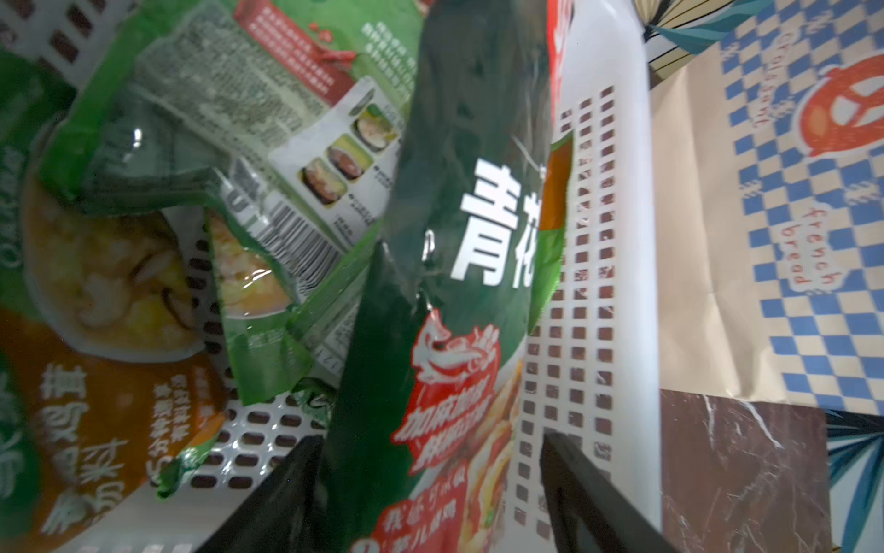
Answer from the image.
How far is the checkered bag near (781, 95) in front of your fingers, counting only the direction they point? around 18.8 centimetres
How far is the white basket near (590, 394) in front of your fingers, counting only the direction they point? around 5.3 centimetres
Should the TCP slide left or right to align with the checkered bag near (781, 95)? right
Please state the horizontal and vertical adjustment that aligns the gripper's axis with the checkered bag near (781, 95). 24.4 centimetres to the right, 9.4 centimetres up
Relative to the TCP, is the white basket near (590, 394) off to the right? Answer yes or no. yes
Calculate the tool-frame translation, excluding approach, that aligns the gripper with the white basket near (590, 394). 7.9 centimetres to the right, 3.4 centimetres down
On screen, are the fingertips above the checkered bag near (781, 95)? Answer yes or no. no
